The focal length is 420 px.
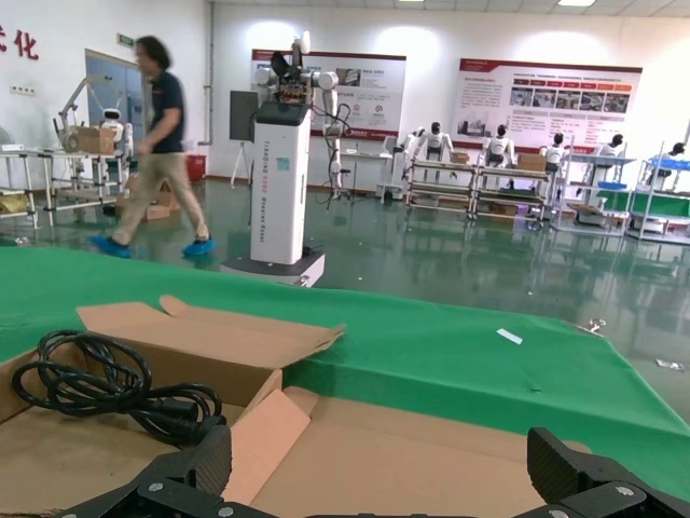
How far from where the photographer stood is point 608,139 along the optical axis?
579.5 centimetres

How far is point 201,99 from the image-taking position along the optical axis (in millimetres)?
6736

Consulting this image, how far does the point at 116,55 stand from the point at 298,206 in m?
4.647

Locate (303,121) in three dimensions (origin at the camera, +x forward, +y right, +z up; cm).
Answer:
(247.4, -25.7, 82.1)

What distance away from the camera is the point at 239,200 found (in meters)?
5.967

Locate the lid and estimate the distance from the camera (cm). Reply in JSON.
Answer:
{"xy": [431, 458], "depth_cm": 39.3}

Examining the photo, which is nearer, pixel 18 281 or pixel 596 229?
pixel 18 281

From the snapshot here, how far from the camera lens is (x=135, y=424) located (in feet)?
1.361

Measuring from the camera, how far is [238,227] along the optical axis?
4695 millimetres

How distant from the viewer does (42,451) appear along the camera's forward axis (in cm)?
37.0

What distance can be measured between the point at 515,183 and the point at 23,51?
19.969ft

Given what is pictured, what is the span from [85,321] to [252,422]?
30.1cm

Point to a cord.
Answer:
(101, 384)

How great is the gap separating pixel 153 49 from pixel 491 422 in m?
3.312

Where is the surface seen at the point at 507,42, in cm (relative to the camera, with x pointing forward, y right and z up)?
(585.4, 223.7, 306.0)

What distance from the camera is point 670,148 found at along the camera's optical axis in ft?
18.461

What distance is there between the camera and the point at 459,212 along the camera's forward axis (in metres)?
6.017

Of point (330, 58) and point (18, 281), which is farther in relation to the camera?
point (330, 58)
